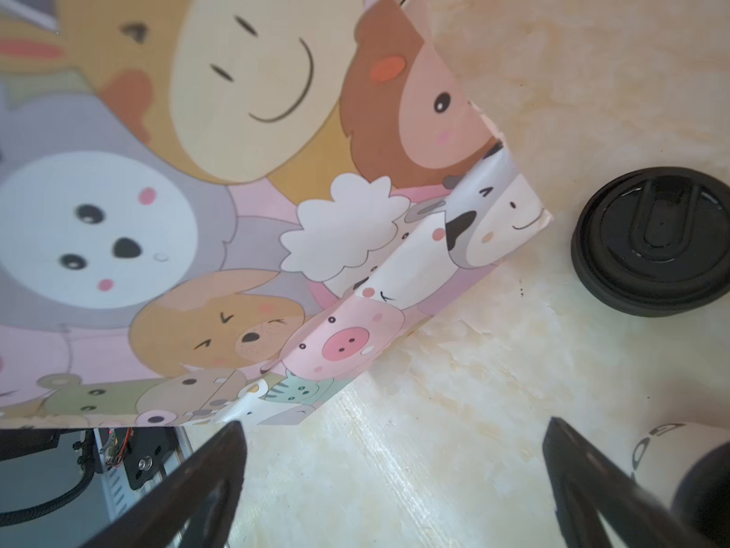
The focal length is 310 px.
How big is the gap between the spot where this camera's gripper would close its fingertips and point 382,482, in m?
0.20

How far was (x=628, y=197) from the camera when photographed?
0.588ft

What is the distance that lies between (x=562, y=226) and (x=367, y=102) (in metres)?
0.22

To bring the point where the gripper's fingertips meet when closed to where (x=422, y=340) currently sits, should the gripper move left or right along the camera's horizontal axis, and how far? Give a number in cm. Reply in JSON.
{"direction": "right", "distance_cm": 4.3}

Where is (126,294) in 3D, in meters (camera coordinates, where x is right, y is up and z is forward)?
(-0.074, -0.006, 0.105)

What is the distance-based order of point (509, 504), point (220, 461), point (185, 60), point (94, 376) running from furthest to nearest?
point (509, 504) → point (94, 376) → point (220, 461) → point (185, 60)

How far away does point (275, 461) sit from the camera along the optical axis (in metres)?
0.31

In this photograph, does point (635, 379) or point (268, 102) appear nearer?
point (268, 102)

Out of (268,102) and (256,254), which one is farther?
(256,254)

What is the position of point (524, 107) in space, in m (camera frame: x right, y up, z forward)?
(0.147, 0.144, 0.264)

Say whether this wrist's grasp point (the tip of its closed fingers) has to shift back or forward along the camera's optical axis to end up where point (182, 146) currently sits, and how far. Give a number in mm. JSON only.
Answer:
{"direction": "back", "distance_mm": 17}

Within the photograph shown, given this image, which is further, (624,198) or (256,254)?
(624,198)

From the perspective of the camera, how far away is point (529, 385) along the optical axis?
22.3 centimetres

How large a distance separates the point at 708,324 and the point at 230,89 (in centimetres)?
28.6

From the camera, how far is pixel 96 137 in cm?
7.2

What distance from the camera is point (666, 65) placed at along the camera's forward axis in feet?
0.71

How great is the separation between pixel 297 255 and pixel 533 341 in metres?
0.20

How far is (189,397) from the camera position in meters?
0.17

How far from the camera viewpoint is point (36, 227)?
0.08 m

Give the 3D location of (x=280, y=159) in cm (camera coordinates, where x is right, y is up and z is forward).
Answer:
(-2.3, 3.1, 8.8)

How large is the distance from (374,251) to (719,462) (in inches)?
5.66

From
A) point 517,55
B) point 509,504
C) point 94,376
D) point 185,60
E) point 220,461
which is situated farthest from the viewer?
point 517,55

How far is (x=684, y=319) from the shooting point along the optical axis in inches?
7.33

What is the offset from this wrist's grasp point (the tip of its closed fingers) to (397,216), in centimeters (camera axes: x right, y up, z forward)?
(0.4, 6.7, 1.9)

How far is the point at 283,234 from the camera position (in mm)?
107

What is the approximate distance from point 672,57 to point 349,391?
1.235 ft

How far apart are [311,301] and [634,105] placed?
29.0 cm
